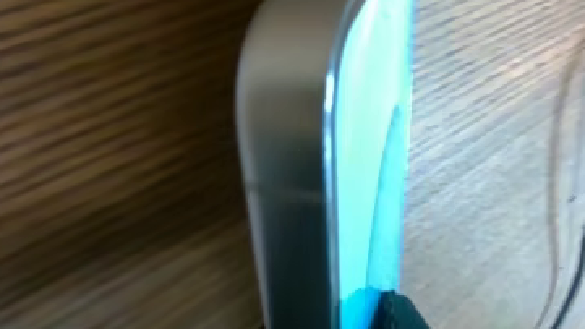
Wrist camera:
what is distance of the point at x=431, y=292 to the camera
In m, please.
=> I'd say 0.169 meters.
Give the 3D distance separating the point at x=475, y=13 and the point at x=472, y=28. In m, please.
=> Looks like 0.004 meters.
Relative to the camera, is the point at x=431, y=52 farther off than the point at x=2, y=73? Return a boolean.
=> True
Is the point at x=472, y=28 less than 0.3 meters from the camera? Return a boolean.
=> True
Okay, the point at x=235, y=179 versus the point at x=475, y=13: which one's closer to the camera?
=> The nearer one is the point at x=235, y=179.
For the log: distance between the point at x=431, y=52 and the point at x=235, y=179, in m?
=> They're about 0.054 meters apart.
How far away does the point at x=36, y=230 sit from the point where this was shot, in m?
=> The depth is 0.079 meters.
